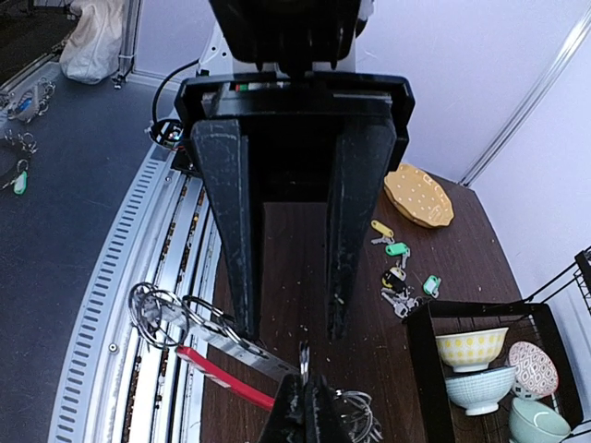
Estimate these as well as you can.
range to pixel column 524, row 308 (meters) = 0.500
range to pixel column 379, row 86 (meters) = 0.118
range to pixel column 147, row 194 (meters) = 0.436
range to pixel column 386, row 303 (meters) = 0.470
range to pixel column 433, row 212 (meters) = 0.657
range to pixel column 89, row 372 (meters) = 0.258
